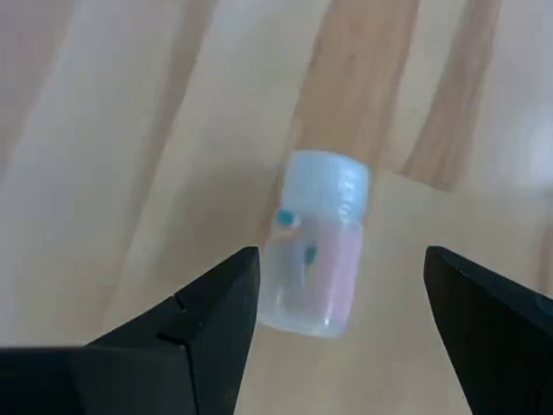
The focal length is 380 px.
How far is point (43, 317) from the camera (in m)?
0.120
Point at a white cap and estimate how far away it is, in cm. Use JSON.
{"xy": [326, 182], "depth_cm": 13.4}
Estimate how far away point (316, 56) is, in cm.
16.0
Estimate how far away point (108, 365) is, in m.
0.038
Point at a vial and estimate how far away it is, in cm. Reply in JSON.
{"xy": [311, 298], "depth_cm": 12.7}
